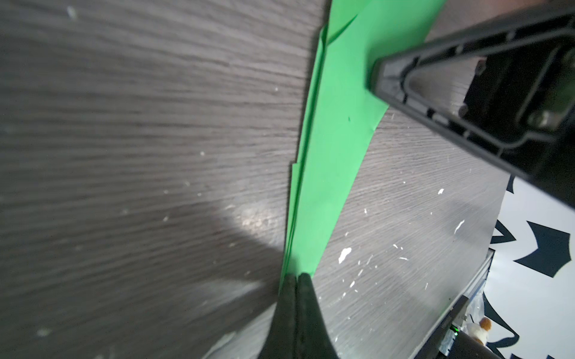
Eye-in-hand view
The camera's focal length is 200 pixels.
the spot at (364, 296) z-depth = 14.6 cm
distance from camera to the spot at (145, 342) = 6.5 cm
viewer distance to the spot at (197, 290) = 7.1 cm
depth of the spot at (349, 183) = 10.3 cm
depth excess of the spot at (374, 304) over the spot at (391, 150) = 3.5 cm
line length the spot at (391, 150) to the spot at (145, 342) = 13.9 cm
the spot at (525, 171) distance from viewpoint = 8.6 cm
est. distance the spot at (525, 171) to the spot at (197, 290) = 14.1 cm
